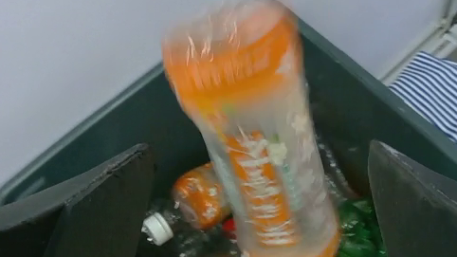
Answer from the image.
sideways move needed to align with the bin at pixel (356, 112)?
That's 8.7 cm right.
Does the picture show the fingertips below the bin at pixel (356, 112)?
Yes.
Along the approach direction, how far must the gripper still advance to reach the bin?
12.7 cm in the pointing direction.
